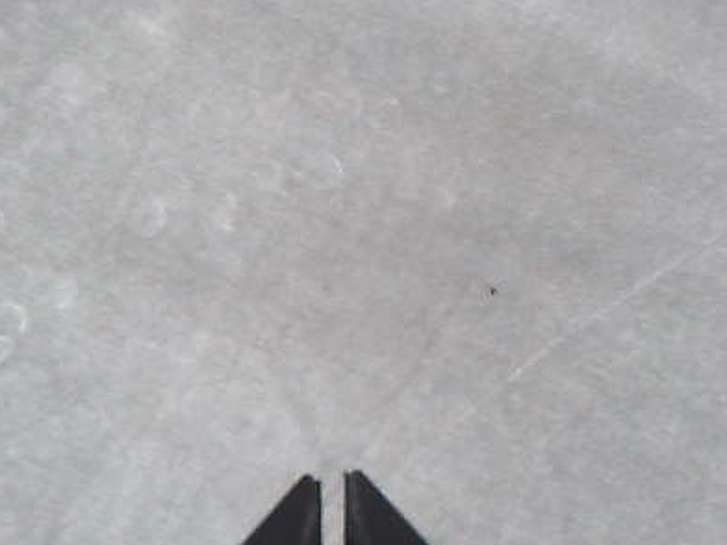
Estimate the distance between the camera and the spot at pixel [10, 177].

31.7 cm

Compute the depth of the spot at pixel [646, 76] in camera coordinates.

35.2 cm

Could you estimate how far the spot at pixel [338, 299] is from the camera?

31.8 cm

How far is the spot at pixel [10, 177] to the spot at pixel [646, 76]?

25.6 cm

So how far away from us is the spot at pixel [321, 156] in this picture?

33.1 cm

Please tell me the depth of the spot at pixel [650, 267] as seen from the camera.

33.3 cm

